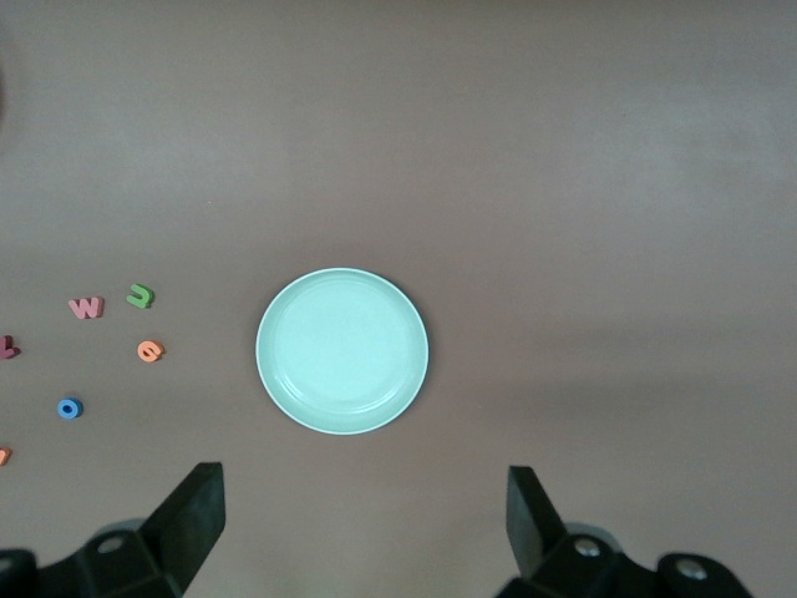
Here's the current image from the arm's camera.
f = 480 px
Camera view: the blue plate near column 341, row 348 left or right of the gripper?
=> I'd say left.
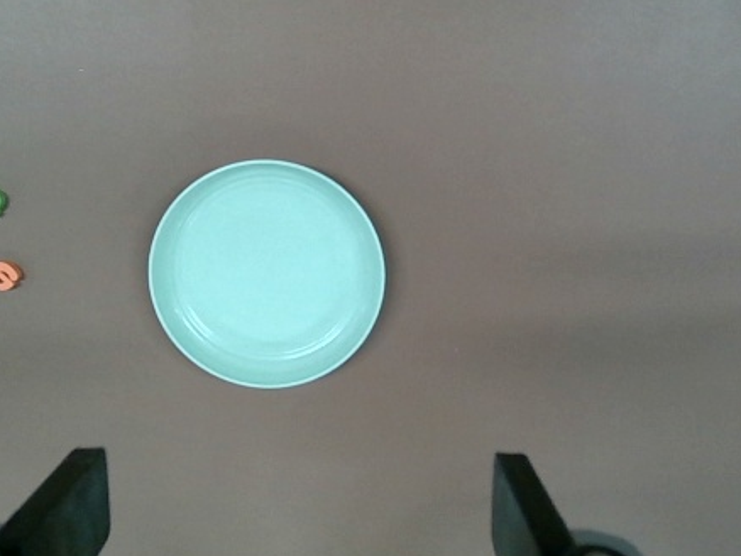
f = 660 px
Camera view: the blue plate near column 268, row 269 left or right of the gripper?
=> I'd say left.
